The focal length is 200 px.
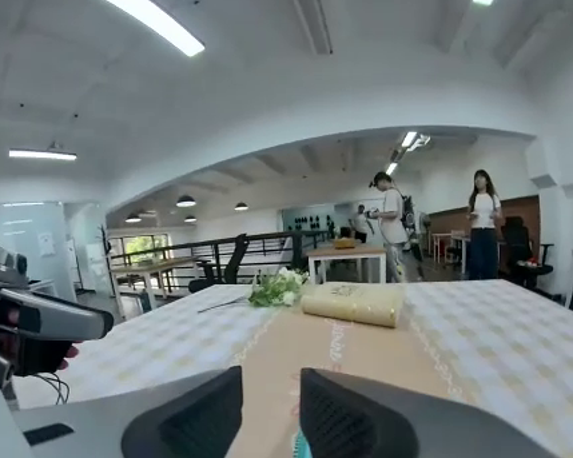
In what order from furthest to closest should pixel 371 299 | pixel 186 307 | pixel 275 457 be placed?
pixel 186 307
pixel 371 299
pixel 275 457

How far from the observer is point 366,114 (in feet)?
8.275

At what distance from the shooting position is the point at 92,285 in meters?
4.051

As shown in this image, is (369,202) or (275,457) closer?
(275,457)

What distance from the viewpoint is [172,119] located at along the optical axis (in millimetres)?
3342

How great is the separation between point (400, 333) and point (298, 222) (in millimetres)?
5060

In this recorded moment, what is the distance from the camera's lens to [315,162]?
5.310 meters

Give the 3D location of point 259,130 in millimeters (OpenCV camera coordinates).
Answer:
(-376, -1486, 2942)

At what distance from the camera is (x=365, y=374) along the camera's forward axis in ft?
0.745

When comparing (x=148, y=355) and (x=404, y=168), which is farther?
(x=404, y=168)

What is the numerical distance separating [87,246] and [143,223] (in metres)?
1.738

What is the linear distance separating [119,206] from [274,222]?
3852 millimetres

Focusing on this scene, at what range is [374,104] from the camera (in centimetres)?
248.8

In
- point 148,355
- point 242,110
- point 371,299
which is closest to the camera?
point 148,355

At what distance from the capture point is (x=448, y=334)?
0.291m

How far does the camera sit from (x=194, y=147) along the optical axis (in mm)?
3271

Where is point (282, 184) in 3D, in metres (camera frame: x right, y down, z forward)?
(-0.101, -1.199, 5.526)

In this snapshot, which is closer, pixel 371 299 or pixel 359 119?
pixel 371 299

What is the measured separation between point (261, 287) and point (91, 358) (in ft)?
1.548

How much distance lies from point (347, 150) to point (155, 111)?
175.69 inches

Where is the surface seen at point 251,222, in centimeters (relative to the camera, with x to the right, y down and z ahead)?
(-90.1, -18.6, 525.0)

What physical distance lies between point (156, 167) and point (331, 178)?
13.402 feet

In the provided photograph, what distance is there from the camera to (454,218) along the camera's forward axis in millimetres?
4309
